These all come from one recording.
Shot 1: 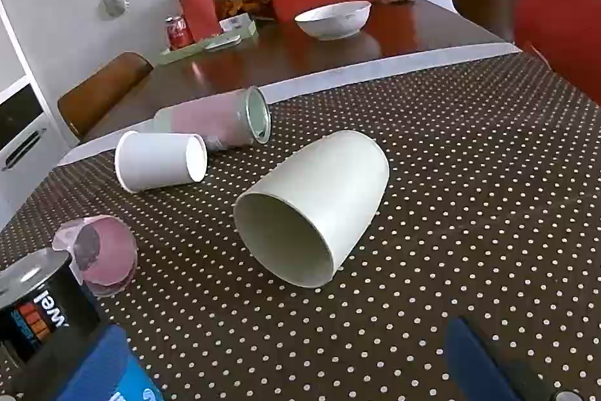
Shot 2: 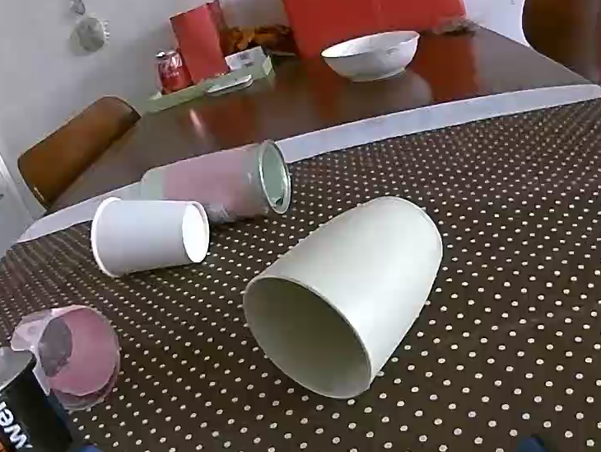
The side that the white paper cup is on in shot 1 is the left.
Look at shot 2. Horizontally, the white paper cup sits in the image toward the left.
